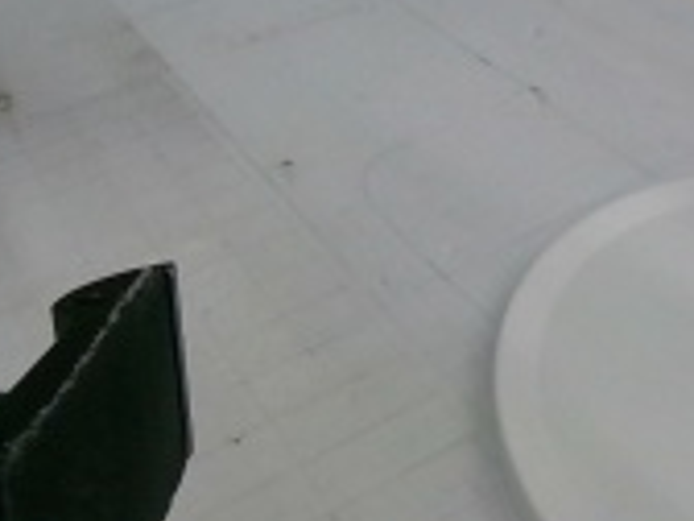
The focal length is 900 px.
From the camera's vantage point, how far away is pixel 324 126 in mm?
399

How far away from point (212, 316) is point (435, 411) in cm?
8.9

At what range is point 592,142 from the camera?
1.213ft

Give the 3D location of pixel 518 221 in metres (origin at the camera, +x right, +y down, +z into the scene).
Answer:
(0.065, -0.015, 0.337)

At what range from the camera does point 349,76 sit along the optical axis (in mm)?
427

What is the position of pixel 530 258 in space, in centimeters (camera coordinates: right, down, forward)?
(6.7, -0.1, 32.2)

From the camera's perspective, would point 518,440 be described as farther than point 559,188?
No

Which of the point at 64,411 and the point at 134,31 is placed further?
the point at 134,31

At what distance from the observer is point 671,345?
27.0 centimetres

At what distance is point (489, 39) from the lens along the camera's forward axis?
442 mm

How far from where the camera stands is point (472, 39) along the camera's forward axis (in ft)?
1.455

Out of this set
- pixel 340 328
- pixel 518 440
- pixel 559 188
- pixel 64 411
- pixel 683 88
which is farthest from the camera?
pixel 683 88

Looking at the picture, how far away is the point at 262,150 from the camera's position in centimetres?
38.9

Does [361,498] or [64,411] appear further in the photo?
[361,498]

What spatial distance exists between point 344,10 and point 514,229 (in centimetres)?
19.9

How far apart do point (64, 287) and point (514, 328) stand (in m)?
0.165

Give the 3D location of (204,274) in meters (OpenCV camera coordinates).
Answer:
(-0.051, 0.005, 0.332)

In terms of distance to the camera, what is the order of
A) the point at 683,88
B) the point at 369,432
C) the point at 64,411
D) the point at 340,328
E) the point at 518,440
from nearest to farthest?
1. the point at 64,411
2. the point at 518,440
3. the point at 369,432
4. the point at 340,328
5. the point at 683,88

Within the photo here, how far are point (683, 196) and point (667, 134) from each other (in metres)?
0.059

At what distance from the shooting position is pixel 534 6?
1.524ft

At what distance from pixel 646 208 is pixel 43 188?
24.2 cm

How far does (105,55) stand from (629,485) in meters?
0.343

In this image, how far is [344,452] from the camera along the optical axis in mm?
266
